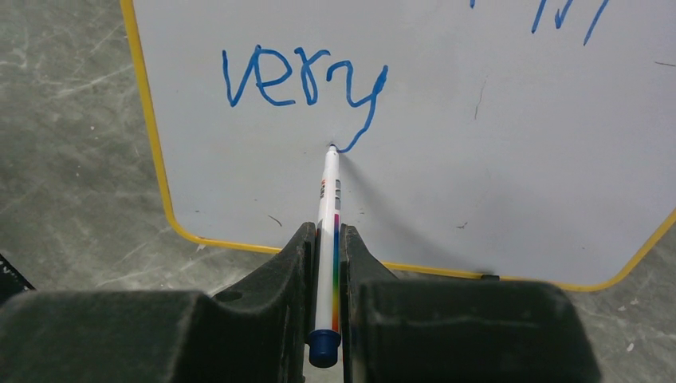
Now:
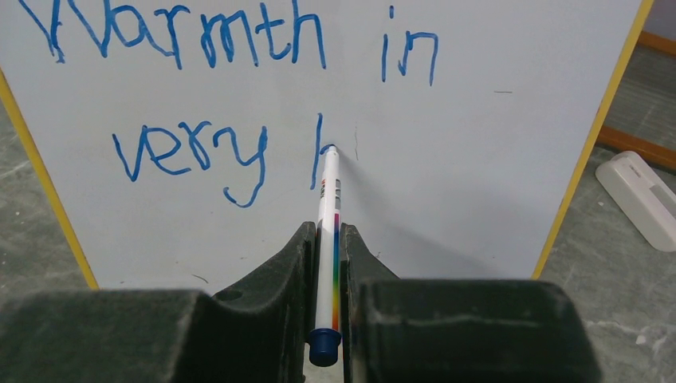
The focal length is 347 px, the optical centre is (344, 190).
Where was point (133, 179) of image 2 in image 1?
[233, 104]
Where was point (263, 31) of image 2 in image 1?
out of view
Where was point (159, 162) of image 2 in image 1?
[264, 89]
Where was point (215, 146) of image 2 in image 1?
[328, 80]
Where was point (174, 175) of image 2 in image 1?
[276, 105]
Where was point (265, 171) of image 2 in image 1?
[373, 116]
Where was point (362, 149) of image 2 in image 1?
[483, 107]
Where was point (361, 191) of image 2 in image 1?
[467, 154]
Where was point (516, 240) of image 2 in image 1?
[615, 234]
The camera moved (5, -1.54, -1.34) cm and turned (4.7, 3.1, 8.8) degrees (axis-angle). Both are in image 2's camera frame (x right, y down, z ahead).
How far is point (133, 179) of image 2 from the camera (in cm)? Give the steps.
Same point in image 1: (233, 104)
Lens distortion: small
With the camera's turn undone = (233, 104) rotated by (-4.7, -3.1, -8.8) degrees = (204, 152)
Shift in x = 204 - 133 = 71 px
Pixels from centre = 204 - 344 = -140 px
Depth = (focal length * move right - pixels from centre * move ahead) / shift = (347 * 5 - (-140) * (-1.34)) / 71 = (1735 - 187.6) / 71 = 1547.4 / 71 = 21.8 cm
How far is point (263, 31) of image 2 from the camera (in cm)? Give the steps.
Same point in image 1: out of view, so can't triangulate
Estimated depth ≈ 17.7 cm
